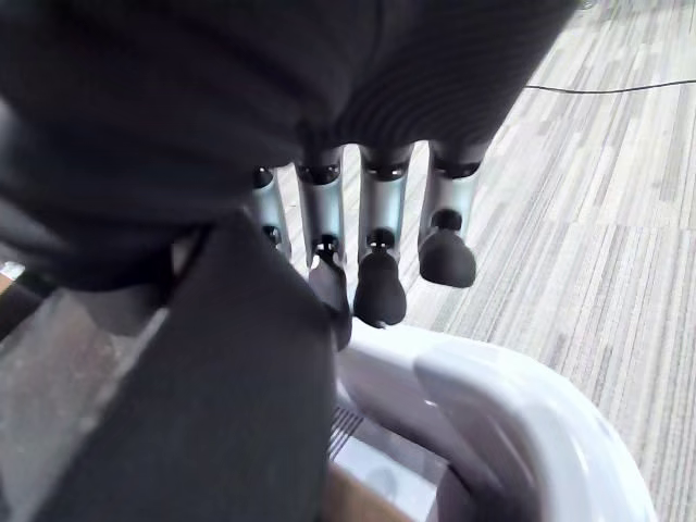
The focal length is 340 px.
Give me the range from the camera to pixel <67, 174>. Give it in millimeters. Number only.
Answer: 51
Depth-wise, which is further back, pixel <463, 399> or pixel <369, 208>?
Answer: pixel <463, 399>
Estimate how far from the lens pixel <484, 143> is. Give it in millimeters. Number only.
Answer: 92
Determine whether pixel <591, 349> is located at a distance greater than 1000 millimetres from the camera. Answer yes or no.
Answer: no
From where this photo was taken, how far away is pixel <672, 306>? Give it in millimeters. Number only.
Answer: 571
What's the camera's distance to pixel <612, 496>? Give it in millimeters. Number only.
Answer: 113
